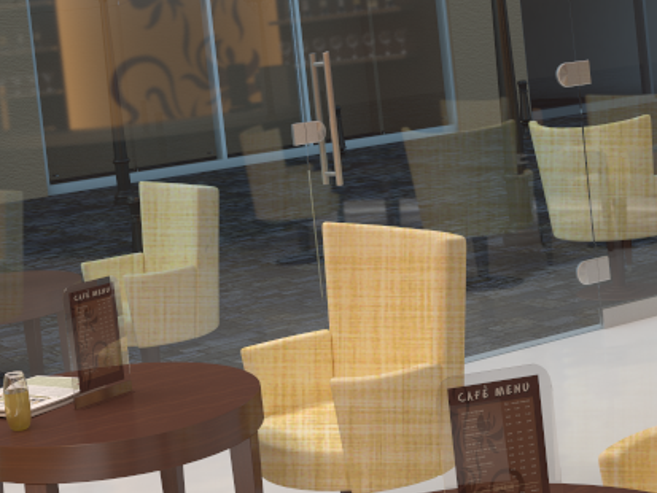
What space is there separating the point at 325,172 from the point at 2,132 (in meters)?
1.54

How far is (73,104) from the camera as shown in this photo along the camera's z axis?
5689 mm

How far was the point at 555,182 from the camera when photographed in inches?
281

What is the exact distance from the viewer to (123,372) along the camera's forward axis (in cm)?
398

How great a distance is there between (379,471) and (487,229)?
3.07 meters

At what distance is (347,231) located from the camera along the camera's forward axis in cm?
457

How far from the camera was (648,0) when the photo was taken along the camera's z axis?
7.40 metres

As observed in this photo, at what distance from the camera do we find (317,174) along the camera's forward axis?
20.9 ft

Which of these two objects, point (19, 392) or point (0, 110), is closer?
point (19, 392)

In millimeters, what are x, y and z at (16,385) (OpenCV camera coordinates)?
(-808, 361, 3654)

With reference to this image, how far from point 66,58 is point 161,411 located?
233cm

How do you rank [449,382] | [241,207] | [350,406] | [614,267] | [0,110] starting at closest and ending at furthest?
[449,382] → [350,406] → [0,110] → [241,207] → [614,267]

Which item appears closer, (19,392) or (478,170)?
(19,392)

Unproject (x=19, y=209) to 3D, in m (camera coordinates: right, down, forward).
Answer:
(-1.24, -0.15, 5.59)

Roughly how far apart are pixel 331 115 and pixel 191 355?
1.23m

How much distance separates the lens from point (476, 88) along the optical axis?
6819 millimetres

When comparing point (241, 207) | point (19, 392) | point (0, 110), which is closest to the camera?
point (19, 392)

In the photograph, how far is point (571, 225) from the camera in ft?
23.6

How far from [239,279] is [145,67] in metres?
1.02

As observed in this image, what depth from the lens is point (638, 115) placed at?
7409 mm

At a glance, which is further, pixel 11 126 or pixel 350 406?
pixel 11 126

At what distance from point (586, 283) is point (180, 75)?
98.2 inches

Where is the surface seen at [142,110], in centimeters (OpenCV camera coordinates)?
(-78, -57, 586)
